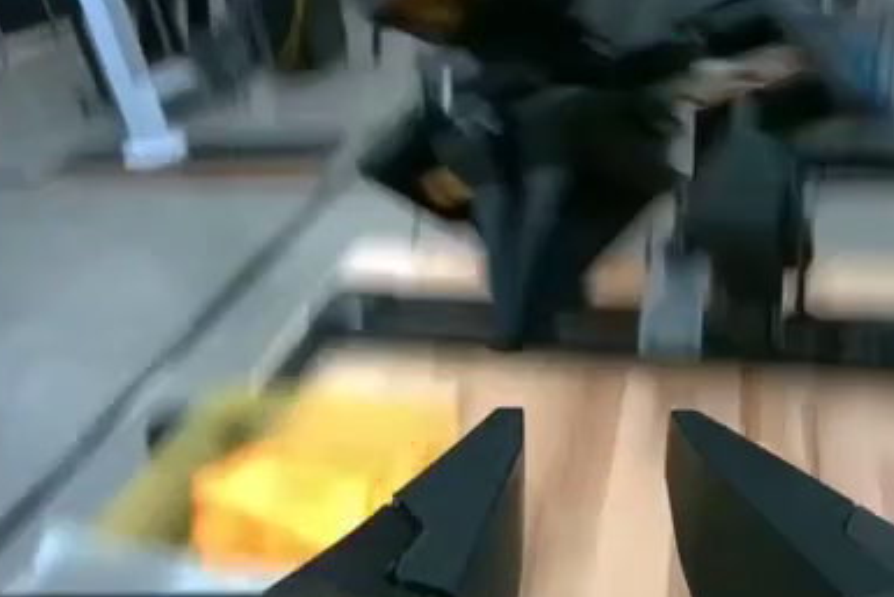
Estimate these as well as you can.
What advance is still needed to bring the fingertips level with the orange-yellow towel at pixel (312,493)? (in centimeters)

31.2 cm

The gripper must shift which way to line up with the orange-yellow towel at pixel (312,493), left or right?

left

